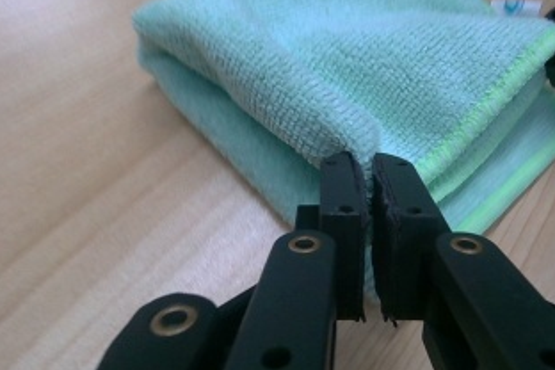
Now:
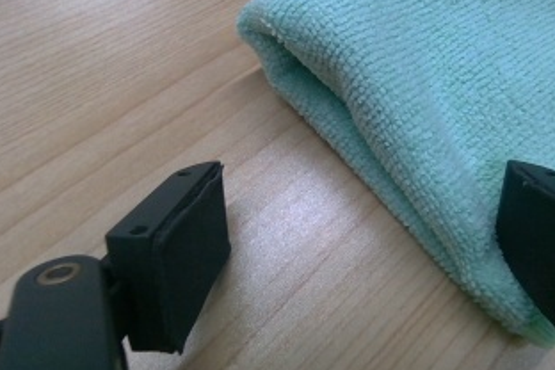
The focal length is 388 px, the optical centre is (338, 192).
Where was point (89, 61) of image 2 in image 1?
[102, 109]
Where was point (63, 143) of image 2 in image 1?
[91, 187]
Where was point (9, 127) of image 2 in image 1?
[38, 177]
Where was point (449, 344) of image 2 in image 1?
hidden
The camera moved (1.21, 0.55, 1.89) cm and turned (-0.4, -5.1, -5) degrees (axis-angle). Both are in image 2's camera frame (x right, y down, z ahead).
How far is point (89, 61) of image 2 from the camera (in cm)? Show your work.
In image 1: (102, 109)
Lens distortion: small
Corrected for the turn = (102, 109) rotated by (0.4, 5.1, 5) degrees = (154, 92)
Shift in x = 154 - 89 = 65 px
Pixels from centre = 154 - 338 = -184 px
Depth = (focal length * move right - pixels from centre * move ahead) / shift = (388 * 1.21 - (-184) * 1.89) / 65 = (469.48 - (-347.76)) / 65 = 817.24 / 65 = 12.6 cm
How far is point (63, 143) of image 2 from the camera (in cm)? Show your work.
In image 1: (91, 187)
Lens distortion: small
Corrected for the turn = (91, 187) rotated by (0.4, 5.1, 5) degrees = (138, 166)
Shift in x = 138 - 63 = 75 px
Pixels from centre = 138 - 338 = -200 px
Depth = (focal length * move right - pixels from centre * move ahead) / shift = (388 * 1.21 - (-200) * 1.89) / 75 = (469.48 - (-378)) / 75 = 847.48 / 75 = 11.3 cm
